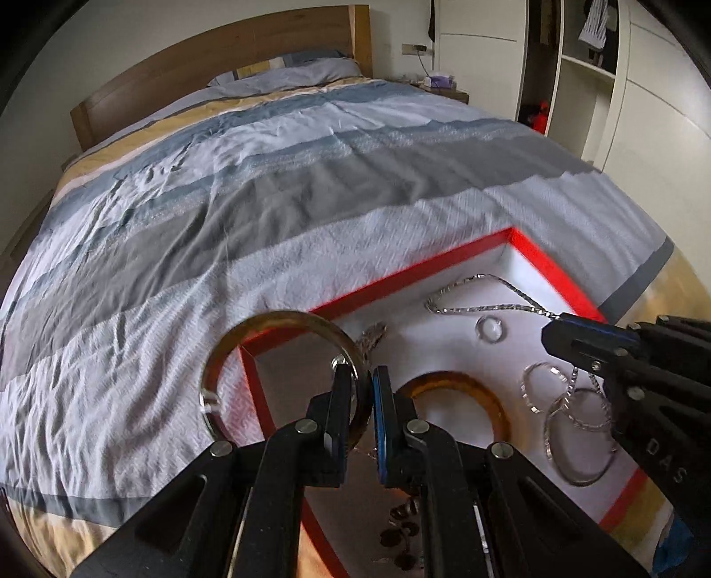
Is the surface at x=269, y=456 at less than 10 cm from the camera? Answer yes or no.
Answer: Yes
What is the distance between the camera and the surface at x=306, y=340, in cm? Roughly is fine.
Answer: That's 16 cm.
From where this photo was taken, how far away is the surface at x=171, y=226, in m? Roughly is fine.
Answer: I'd estimate 0.28 m.
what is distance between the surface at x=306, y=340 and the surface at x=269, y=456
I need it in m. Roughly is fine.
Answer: They're about 0.10 m apart.
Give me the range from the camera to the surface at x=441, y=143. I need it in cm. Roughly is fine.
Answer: Estimated at 37 cm.
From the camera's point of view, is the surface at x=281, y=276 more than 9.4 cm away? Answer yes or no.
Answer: Yes
